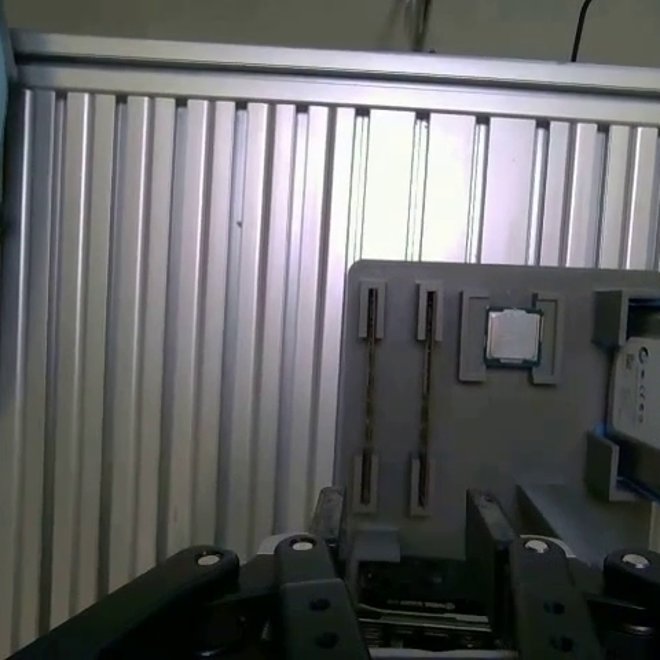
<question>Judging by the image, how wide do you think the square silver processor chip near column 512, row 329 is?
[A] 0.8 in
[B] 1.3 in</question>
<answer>B</answer>
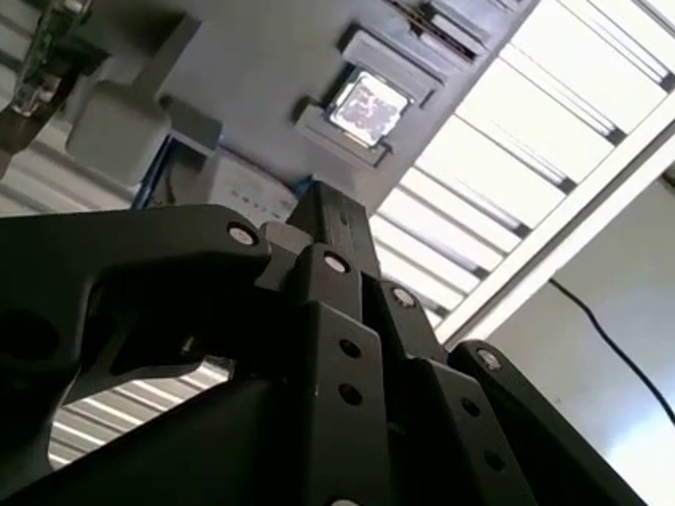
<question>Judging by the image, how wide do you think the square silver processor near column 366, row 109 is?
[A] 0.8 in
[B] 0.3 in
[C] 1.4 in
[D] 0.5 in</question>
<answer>C</answer>
